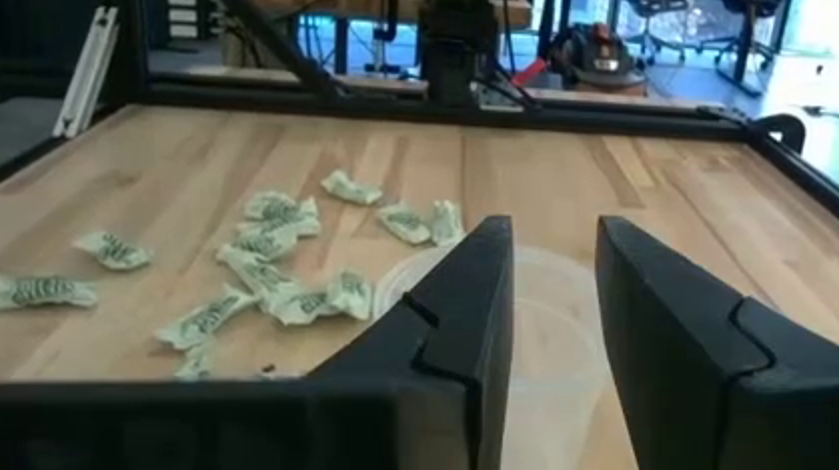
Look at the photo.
Relative to the gripper's fingertips, the green-and-white sachet at pixel column 19, row 293 is positioned 29.4 centimeters to the left, 15.9 centimeters down and 22.3 centimeters forward.
